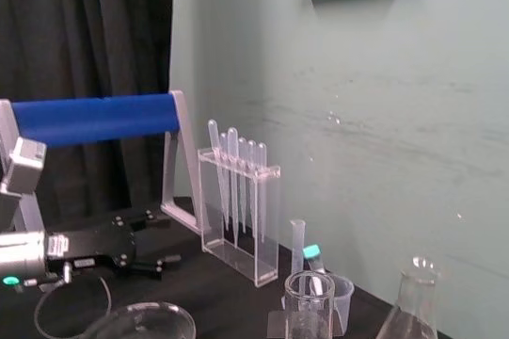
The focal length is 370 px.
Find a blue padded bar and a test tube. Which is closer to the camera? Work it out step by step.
Blue padded bar: at (90, 120), depth ~ 60.8 cm
Test tube: at (310, 310), depth ~ 14.1 cm
Depths: 14.1 < 60.8
Answer: test tube
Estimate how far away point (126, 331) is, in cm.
34.1
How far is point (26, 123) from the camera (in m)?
0.551
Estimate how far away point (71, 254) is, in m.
0.436
